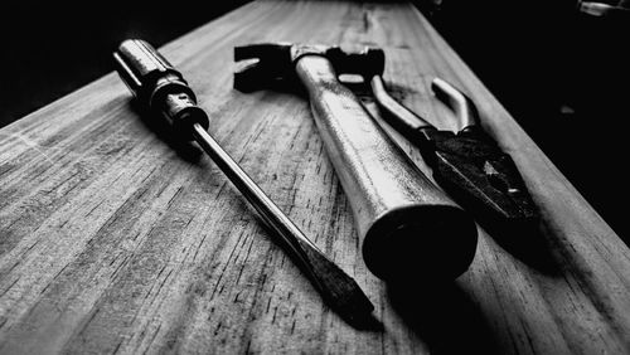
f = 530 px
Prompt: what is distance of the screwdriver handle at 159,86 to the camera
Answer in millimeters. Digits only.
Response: 314

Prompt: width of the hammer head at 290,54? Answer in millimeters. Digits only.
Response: 27

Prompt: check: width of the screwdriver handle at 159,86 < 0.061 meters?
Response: yes

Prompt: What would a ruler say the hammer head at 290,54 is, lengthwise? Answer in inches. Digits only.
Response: 4.8

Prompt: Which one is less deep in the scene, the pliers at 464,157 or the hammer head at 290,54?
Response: pliers

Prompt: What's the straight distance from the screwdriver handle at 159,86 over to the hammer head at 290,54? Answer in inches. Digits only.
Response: 5.5

